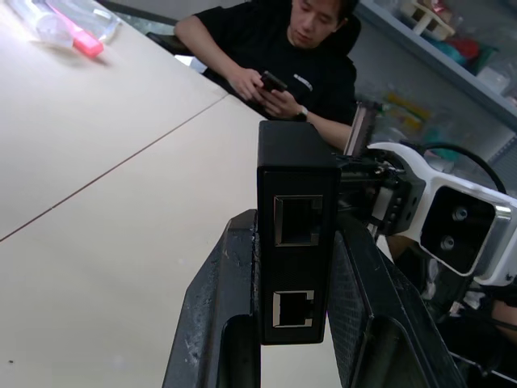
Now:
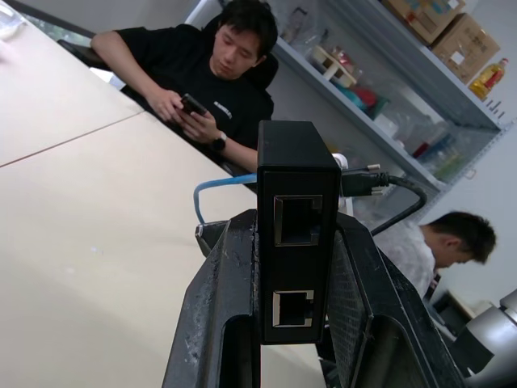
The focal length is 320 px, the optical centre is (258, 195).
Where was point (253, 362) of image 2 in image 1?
on the gripper
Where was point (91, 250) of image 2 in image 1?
[196, 242]
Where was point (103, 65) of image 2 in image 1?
[186, 51]
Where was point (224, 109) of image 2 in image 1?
[304, 81]
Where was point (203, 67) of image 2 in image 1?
[280, 39]
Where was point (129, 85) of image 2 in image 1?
[210, 67]
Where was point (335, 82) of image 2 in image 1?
[428, 35]
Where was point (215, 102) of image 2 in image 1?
[294, 75]
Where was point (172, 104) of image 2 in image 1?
[252, 83]
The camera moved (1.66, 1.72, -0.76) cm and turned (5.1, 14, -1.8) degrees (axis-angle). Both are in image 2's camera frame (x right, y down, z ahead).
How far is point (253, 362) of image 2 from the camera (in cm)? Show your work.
Match in image 1: it moves with the camera, so can't triangulate
Depth ≈ 6.2 cm
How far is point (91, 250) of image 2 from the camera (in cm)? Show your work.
Match in image 1: (196, 242)
Lens distortion: small
Without the rotation = (196, 242) rotated by (-5.1, -14, 1.8) degrees = (105, 273)
Shift in y = 273 − 250 = 23 px
Pixels from centre = 273 − 195 = 78 px
Depth = (focal length × move down − pixels from centre × move ahead) / shift = (320 × 1.72 − 78 × (-0.76)) / 23 = (550.4 − (-59.28)) / 23 = 609.68 / 23 = 26.5 cm
